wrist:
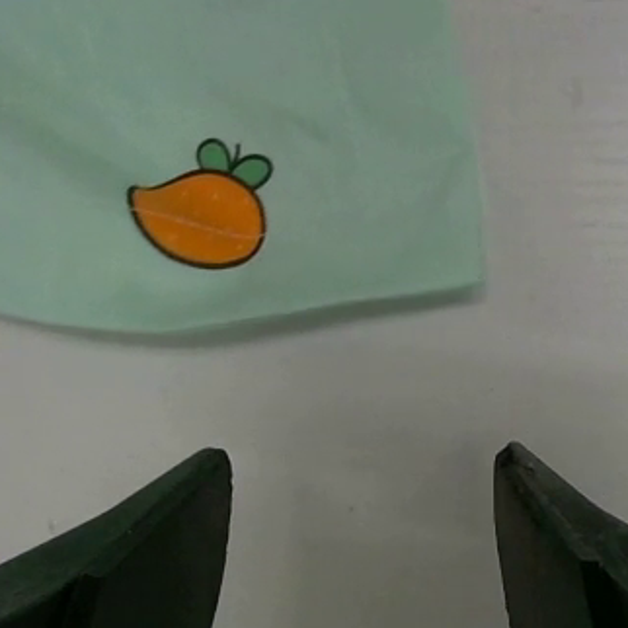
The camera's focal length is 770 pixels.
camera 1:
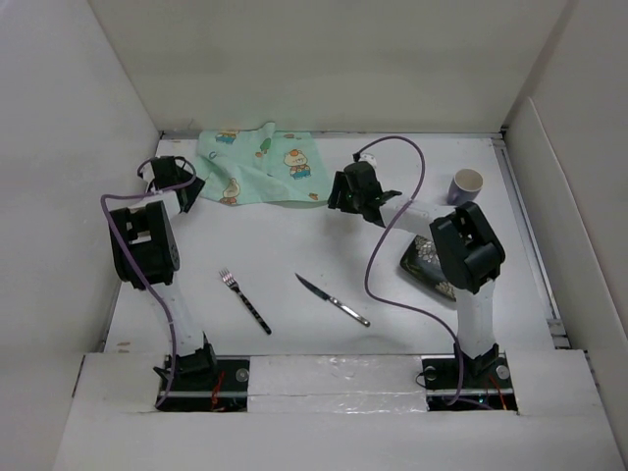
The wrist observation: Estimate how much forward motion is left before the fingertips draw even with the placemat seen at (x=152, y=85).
0.108 m
